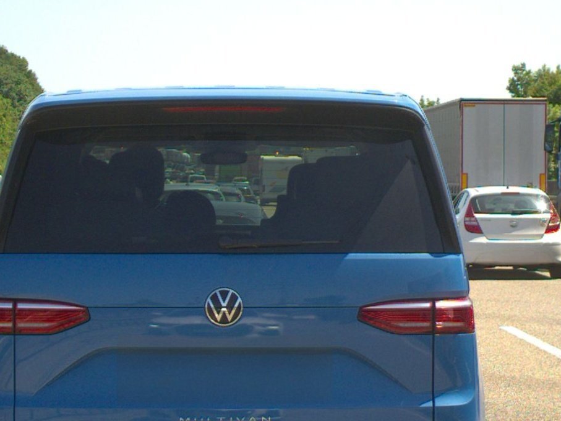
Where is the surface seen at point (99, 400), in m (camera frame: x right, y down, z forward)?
(-0.62, 0.64, 7.22)

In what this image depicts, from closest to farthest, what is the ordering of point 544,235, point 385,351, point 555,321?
point 385,351
point 555,321
point 544,235

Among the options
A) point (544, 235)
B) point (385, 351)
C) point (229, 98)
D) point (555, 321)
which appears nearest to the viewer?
point (385, 351)

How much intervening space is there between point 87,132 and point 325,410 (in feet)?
4.09

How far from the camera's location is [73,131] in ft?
23.8

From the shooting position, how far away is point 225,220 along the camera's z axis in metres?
7.67

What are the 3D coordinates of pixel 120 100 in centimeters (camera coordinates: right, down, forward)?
(-57, -39, 756)

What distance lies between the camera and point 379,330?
23.6 feet

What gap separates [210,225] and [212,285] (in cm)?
32

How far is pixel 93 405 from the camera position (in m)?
7.20

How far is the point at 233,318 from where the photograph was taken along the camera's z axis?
278 inches

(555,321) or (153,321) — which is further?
(555,321)

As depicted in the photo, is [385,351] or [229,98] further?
[229,98]

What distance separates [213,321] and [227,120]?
683 mm

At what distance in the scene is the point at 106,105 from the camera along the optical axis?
7.23 meters

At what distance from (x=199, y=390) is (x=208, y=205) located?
2.80 feet

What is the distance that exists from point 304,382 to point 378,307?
0.36m

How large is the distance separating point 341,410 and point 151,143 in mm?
1125

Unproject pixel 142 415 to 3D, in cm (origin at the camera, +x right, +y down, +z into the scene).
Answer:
(-47, 69, 720)

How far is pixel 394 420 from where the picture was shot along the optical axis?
23.6 ft

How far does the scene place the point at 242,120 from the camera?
7253 millimetres

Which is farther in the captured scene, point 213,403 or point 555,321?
point 555,321

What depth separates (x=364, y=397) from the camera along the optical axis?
724cm
